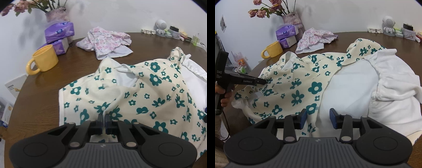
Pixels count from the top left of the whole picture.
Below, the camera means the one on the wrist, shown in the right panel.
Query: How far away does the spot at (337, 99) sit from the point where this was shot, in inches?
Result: 7.1
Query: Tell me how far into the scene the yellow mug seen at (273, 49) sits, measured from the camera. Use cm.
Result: 51.6
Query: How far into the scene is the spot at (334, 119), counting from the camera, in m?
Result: 0.098
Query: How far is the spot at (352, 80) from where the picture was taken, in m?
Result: 0.215
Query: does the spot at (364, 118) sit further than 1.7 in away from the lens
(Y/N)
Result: Y
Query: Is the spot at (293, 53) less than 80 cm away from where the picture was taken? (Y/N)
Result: Y
